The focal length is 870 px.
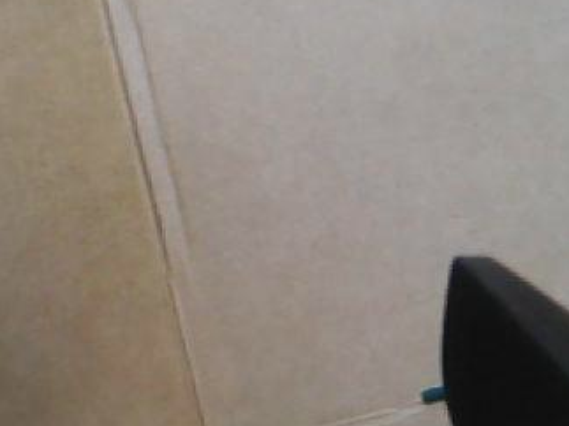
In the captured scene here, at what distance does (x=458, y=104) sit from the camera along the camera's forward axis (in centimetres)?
24.1

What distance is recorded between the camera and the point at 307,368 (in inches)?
9.65

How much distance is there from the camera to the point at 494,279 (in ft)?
0.37

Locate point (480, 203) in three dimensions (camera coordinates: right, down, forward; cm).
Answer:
(5.3, -0.3, 24.6)

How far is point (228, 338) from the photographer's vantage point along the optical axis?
0.24m

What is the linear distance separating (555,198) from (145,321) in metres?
0.12

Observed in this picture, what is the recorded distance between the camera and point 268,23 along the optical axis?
0.749ft

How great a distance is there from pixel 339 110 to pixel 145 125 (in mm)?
52

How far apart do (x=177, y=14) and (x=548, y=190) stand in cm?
11.2

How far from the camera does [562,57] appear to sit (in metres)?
0.24

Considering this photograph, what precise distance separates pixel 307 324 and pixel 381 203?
38 mm

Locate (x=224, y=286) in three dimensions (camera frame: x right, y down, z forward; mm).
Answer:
(-16, 20, 238)

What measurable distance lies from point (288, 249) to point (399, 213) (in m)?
0.03

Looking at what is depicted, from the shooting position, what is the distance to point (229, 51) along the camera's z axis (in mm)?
228

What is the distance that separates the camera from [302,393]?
0.25 meters

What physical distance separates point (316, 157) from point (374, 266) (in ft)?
0.11

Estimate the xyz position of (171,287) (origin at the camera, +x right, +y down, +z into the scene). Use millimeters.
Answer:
(-30, 20, 236)

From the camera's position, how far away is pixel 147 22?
0.22m
